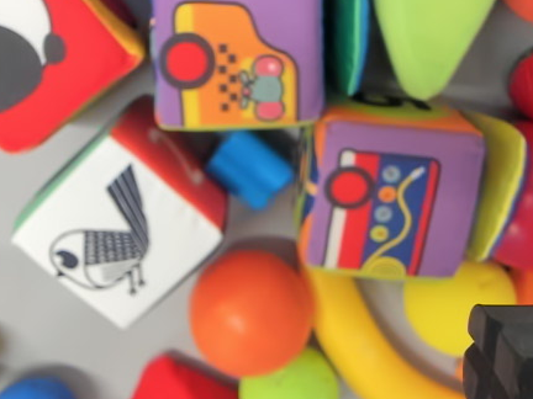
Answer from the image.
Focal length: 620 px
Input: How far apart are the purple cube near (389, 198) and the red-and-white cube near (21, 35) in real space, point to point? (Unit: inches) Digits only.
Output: 7.3
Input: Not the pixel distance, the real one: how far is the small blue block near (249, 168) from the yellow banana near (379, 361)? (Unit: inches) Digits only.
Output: 5.7
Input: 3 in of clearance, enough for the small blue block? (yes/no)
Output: yes
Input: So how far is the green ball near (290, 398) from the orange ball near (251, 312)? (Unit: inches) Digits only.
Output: 2.7
